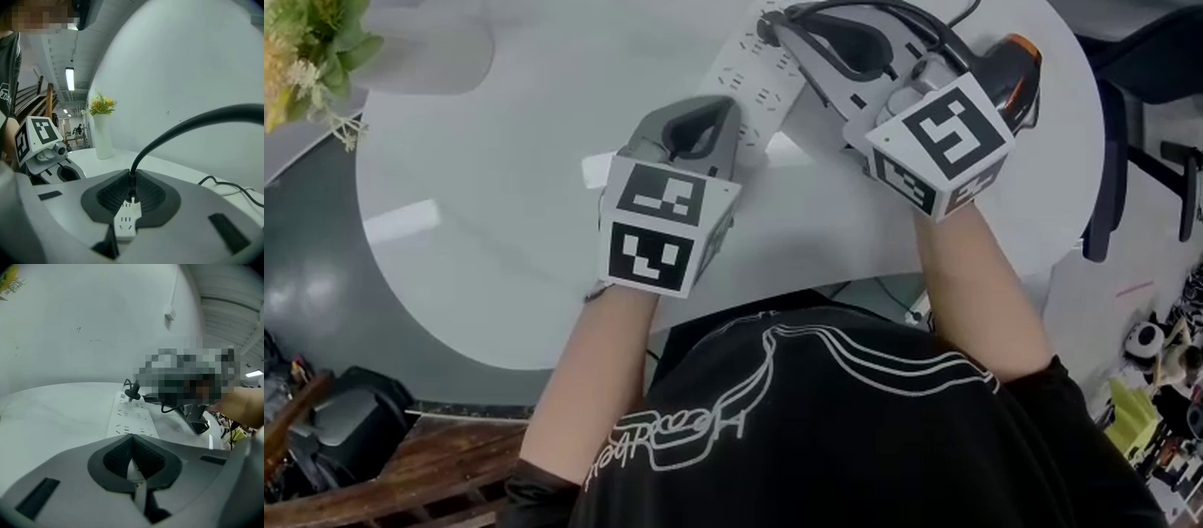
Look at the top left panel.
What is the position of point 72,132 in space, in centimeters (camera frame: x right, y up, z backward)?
(-312.0, -4.3, -351.1)

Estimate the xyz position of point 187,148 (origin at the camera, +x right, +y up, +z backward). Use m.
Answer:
(0.215, -0.065, -0.262)

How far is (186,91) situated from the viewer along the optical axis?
0.804 ft

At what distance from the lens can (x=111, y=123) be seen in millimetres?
859

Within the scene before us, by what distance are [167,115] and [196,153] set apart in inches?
7.60

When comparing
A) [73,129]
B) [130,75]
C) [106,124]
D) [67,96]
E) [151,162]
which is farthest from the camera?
[73,129]

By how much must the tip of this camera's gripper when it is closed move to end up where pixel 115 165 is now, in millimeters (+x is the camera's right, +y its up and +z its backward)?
(-68, -99, -223)

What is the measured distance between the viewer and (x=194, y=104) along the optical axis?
22.8cm

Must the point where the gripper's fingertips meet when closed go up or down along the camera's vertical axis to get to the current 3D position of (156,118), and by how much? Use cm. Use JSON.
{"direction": "up", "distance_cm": 12.1}

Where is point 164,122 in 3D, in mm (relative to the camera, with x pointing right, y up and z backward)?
(150, 44, -340)

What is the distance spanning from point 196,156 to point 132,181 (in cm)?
27.3

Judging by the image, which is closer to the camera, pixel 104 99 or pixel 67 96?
pixel 104 99

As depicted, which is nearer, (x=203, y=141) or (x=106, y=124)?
(x=203, y=141)

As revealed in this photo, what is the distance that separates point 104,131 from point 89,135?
301.2 cm

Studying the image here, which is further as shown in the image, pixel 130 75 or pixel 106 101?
pixel 130 75

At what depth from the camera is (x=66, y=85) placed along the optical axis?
2078 millimetres

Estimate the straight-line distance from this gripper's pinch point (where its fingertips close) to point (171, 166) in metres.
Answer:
0.25

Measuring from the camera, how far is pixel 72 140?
3.46 metres

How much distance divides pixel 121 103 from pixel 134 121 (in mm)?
232

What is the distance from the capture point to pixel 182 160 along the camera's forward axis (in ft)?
0.91

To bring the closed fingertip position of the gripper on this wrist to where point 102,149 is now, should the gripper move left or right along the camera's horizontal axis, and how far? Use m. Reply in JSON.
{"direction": "left", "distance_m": 0.152}

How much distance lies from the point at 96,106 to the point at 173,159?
16.82 inches

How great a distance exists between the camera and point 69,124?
3419mm

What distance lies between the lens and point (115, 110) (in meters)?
0.76

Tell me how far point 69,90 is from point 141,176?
10.618 ft

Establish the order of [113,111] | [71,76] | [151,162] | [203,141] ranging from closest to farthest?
[203,141], [151,162], [113,111], [71,76]

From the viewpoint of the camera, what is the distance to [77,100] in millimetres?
3181
